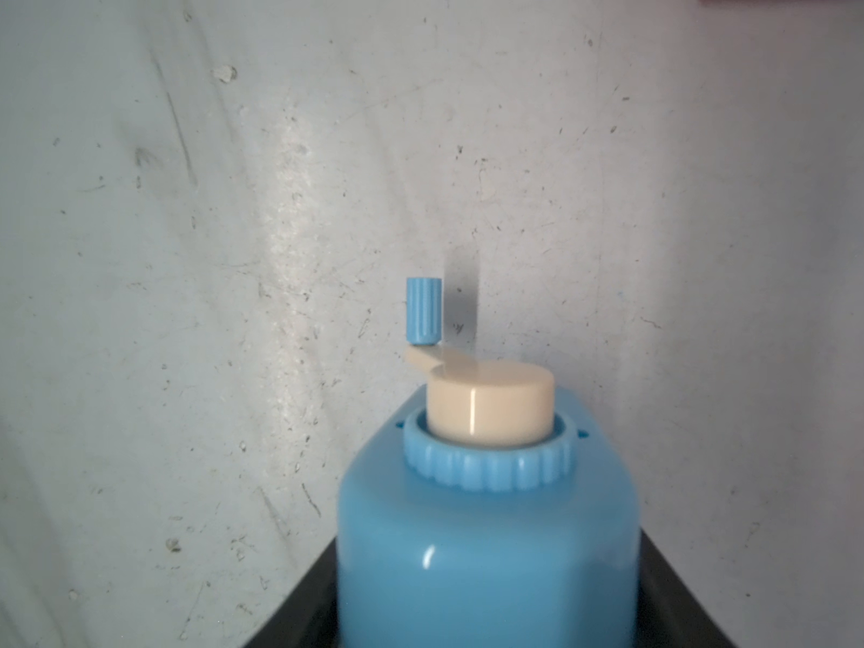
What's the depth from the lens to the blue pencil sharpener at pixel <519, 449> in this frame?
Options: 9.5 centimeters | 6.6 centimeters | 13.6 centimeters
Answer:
6.6 centimeters
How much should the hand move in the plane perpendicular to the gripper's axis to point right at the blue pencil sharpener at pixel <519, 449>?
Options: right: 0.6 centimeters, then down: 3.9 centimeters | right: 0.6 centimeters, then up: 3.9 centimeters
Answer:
right: 0.6 centimeters, then up: 3.9 centimeters
